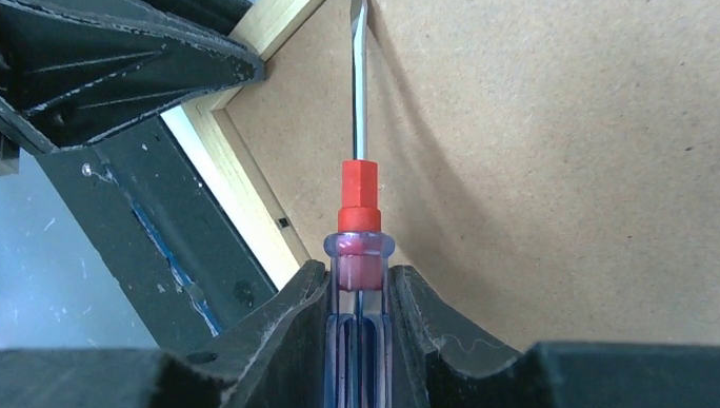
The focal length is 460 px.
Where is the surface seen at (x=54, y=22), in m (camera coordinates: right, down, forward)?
(-0.089, -0.053, 0.135)

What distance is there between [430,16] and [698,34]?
2.87 inches

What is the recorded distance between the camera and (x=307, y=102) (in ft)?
0.598

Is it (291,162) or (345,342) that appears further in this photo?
(291,162)

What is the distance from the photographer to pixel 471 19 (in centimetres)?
14.0

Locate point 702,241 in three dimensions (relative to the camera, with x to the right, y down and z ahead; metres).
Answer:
(0.095, 0.010, 0.123)

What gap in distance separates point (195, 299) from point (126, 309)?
0.088 m

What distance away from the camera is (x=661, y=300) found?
0.435 feet

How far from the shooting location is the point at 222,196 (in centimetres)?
23.4

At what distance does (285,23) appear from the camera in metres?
0.170

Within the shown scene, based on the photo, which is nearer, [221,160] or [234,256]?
[221,160]

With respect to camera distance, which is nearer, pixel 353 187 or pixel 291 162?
pixel 353 187

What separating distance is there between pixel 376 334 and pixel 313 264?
3.0cm

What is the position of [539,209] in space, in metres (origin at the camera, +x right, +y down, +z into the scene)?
(0.057, 0.002, 0.145)

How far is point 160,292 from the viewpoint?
0.290 m

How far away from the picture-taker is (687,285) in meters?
0.128

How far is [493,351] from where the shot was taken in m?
0.070

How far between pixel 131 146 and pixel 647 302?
26.0 centimetres

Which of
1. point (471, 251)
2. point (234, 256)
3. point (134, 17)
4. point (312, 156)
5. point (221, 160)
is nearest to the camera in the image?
point (134, 17)

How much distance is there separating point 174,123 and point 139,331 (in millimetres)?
169

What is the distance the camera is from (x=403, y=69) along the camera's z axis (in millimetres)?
156

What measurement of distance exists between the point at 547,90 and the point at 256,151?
12.4 centimetres

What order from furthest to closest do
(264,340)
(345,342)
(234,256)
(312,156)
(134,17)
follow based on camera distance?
(234,256), (312,156), (134,17), (345,342), (264,340)
